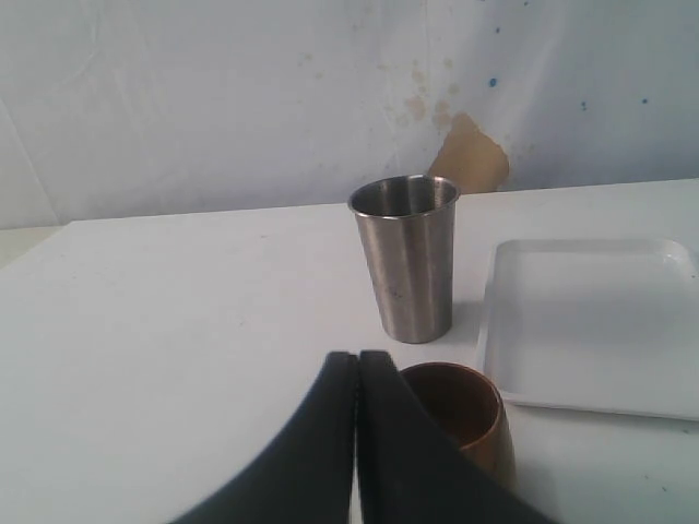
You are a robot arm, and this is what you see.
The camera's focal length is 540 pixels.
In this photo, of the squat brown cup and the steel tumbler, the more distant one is the steel tumbler.
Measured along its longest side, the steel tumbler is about five inches.
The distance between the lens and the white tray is sixteen inches.
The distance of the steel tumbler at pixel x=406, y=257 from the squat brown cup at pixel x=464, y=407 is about five inches.
